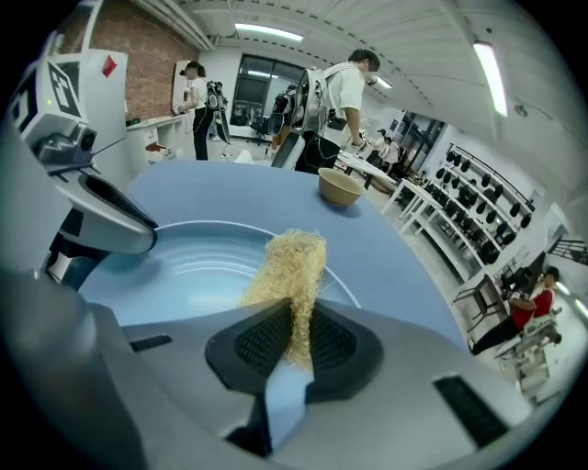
<question>how far away is point [254, 128] from point [308, 146]
In centimeters, please.</question>
<answer>337.0cm.</answer>
<question>Point [254, 194] is how far from the camera? In centimeters, please.</question>
<answer>24.4cm.</answer>
<question>distance from camera to point [308, 146]? In centimeters, please.</question>
<answer>80.8cm.</answer>
<question>Which object lies further away from the lens, point [191, 229] or point [220, 170]?</question>
<answer>Point [220, 170].</answer>
<question>What is the distance between the camera and point [186, 270]? In centimeters, please.</question>
<answer>10.9cm.</answer>
<question>How far from the camera would you say point [400, 276] is? In centimeters, please.</question>
<answer>19.6cm.</answer>
<question>For this image, is point [254, 128] less than 700cm away from the camera? Answer yes or no.</question>
<answer>Yes.</answer>
<question>What's the straight distance from point [220, 170] over to point [191, 229]? In centimeters, please.</question>
<answer>22.2cm.</answer>
